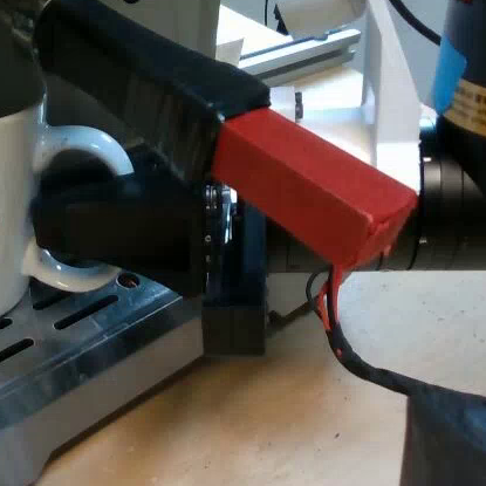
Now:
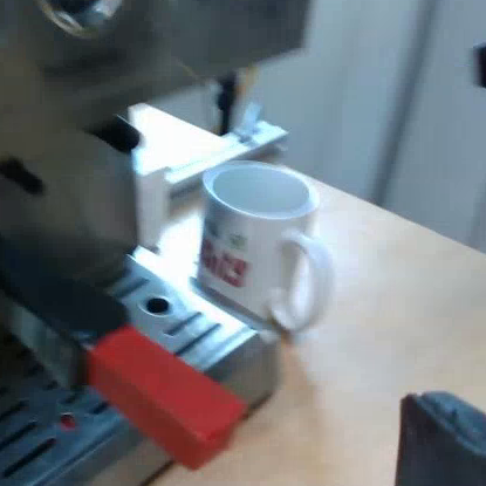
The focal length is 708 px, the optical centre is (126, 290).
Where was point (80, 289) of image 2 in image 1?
[208, 61]
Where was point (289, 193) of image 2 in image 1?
hidden
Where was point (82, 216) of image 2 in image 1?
hidden
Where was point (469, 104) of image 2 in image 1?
out of view
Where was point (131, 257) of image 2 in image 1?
hidden
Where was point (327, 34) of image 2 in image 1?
out of view
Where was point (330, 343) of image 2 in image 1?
hidden
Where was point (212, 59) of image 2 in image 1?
out of view
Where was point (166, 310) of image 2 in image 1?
hidden
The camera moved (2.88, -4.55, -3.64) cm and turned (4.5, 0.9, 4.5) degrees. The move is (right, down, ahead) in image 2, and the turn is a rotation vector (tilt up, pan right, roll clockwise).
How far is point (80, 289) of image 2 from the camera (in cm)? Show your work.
Same point in image 1: (208, 61)
Lens distortion: small
Corrected for the turn = (208, 61) rotated by (-4.5, -0.9, -4.5) degrees = (179, 116)
Parallax in y = 116 - 289 = -173 px
Pixels from centre = 116 - 290 = -174 px
Depth = (focal length · move down - pixels from centre · move ahead) / parallax = (708 · (-4.55) - (-174) · (-3.64)) / (-173) = (-3221.4 - 633.36) / (-173) = -3854.76 / (-173) = 22.3 cm
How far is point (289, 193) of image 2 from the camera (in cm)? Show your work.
Same point in image 1: hidden, so can't triangulate
Estimated depth ≈ 54.4 cm
